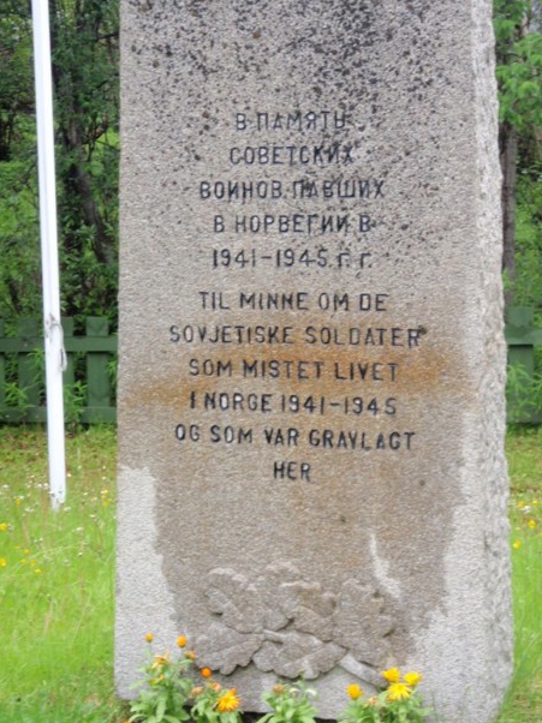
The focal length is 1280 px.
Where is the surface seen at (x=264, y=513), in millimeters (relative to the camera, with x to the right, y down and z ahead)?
(-17, 444, 3728)

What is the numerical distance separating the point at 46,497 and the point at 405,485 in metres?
4.13

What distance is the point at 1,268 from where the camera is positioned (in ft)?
37.7

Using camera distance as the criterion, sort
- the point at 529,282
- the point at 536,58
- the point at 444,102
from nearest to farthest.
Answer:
1. the point at 444,102
2. the point at 536,58
3. the point at 529,282

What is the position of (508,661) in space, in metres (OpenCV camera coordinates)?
(0.72, 0.91, 3.86)

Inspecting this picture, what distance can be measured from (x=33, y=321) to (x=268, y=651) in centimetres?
722

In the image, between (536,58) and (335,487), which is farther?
(536,58)

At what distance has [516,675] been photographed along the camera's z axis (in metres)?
3.99

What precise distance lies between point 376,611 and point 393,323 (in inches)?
32.0

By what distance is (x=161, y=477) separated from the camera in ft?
12.5

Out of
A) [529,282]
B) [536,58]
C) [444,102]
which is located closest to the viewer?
[444,102]

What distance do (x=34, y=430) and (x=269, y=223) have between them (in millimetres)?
7198

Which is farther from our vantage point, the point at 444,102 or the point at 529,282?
the point at 529,282

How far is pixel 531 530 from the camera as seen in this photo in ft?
19.5

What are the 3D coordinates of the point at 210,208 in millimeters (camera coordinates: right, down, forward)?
(-176, -449, 3745)

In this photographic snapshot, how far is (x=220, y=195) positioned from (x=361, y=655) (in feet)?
4.54

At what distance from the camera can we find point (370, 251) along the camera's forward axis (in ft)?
11.7

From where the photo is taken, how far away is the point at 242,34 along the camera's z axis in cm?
370

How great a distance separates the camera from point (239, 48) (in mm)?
3700

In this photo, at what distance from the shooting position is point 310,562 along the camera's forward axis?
12.1ft

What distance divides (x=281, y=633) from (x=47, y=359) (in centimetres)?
374

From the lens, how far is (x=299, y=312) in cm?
366
